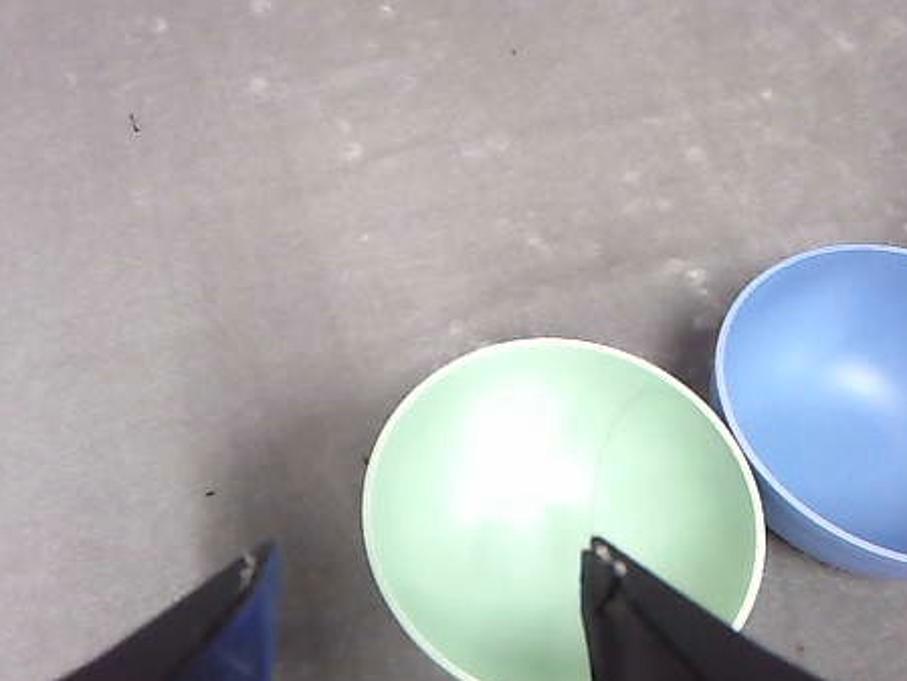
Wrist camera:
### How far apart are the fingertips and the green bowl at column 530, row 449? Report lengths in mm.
Measured from the fingertips, the green bowl at column 530, row 449 is 286 mm away.

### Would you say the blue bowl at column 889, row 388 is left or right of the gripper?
The lateral correction needed for the blue bowl at column 889, row 388 is to the right.

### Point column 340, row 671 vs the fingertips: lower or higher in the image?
In the image, point column 340, row 671 appears lower than the fingertips.

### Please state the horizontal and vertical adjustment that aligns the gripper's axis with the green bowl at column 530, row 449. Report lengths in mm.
Aligning the claw with the green bowl at column 530, row 449 in the end effector's frame takes 45 mm to the right and 101 mm down.

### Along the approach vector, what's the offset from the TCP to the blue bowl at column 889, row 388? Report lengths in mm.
Ignoring sideways offset, the blue bowl at column 889, row 388 is ahead of the fingertips along the tool axis by 293 mm.

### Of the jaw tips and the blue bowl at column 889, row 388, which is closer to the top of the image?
The blue bowl at column 889, row 388 is nearer the top of the image than the jaw tips.

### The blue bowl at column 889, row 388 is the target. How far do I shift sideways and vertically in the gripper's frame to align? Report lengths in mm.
The sideways and vertical offset from the gripper's axis to the blue bowl at column 889, row 388 is 217 mm to the right and 83 mm down.

